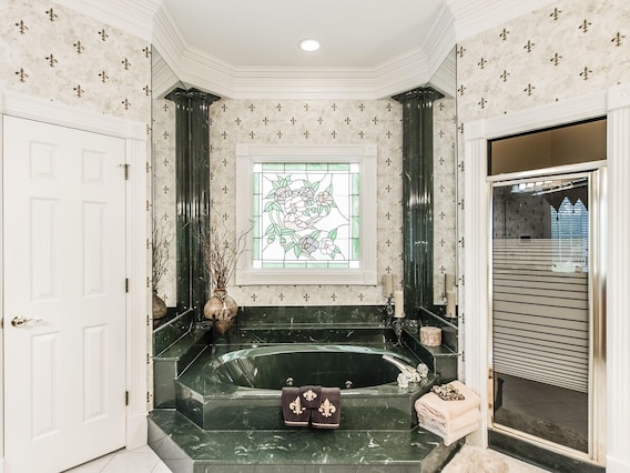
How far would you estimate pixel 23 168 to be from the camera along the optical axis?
1942 mm

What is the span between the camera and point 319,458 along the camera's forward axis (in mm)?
1954

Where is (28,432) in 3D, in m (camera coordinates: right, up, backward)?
(-1.54, -1.05, -1.96)

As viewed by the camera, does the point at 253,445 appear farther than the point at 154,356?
No

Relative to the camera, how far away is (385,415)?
2260 mm

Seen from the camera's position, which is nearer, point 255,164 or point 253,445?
point 253,445

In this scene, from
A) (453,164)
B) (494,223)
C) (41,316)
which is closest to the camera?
(41,316)

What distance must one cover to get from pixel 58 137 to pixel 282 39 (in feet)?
5.68

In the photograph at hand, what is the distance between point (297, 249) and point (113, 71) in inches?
79.6

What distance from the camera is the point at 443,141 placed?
10.3ft

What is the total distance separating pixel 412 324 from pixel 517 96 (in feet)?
6.34

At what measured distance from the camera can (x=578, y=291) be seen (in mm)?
2112

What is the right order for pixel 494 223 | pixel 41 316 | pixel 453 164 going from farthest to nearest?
pixel 453 164
pixel 494 223
pixel 41 316

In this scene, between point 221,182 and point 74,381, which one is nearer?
point 74,381

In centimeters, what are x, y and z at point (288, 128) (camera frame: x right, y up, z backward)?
(-25, 101, -348)

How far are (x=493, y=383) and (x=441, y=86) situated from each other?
216 centimetres

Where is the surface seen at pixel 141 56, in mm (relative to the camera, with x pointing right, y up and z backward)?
(-1137, 1178, -2402)

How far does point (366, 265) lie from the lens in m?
3.49

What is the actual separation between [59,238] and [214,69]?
6.34 ft

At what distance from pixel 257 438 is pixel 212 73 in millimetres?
2841

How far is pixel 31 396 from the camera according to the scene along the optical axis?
198 cm

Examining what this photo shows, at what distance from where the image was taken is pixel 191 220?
10.7ft

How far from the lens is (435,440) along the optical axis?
2145 mm
